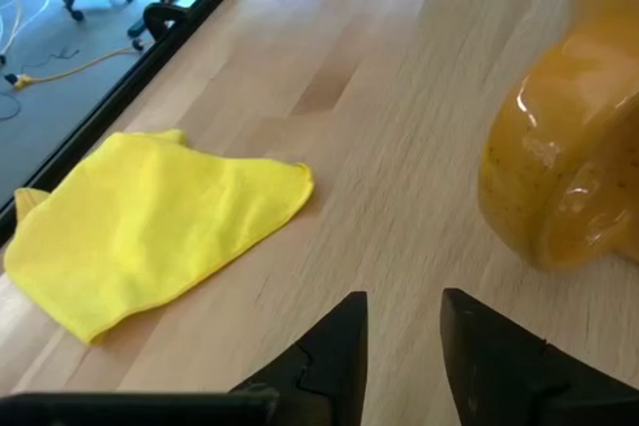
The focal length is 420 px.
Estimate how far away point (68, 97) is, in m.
2.529
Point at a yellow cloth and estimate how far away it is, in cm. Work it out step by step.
Location: (160, 209)
Endpoints: (21, 288), (241, 160)
Span in pixels = sqrt((241 - 21)^2 + (288 - 160)^2) = 255 px
Real span ≈ 23.7 cm
Depth = focal length * real span / span in pixels = 420 * 23.7 / 255 = 39.0 cm
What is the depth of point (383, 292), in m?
0.322
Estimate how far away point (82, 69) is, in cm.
268.9
